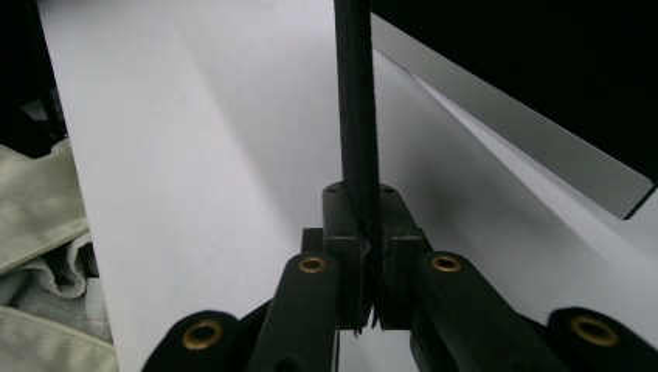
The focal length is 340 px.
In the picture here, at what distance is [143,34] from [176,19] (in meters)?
0.03

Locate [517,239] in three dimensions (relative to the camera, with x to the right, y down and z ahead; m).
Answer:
(0.075, 0.021, 0.134)

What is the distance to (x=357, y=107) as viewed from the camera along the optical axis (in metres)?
0.08

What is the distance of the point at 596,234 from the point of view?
0.13 m

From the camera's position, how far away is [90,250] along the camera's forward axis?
0.26m

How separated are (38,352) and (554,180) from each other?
29.8 cm

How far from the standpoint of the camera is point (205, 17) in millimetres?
243

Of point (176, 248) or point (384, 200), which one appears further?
point (176, 248)

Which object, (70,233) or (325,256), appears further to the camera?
(70,233)

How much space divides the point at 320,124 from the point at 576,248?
0.411 ft

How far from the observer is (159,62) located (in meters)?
0.24

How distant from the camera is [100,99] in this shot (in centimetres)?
23.7

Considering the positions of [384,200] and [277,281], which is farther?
[277,281]

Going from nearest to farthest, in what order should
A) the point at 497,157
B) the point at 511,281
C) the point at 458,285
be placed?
1. the point at 458,285
2. the point at 511,281
3. the point at 497,157

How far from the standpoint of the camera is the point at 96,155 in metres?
0.21

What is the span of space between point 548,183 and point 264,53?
173 millimetres

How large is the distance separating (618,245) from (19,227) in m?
0.33

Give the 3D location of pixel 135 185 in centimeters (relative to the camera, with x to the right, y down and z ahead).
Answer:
(-11.3, 0.0, 19.7)

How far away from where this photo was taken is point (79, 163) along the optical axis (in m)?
0.22

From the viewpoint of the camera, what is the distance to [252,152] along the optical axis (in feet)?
0.60

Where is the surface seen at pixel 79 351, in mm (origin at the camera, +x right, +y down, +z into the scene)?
(-161, 107, 217)

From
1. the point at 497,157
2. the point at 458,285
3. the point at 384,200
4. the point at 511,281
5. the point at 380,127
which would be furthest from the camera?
the point at 380,127
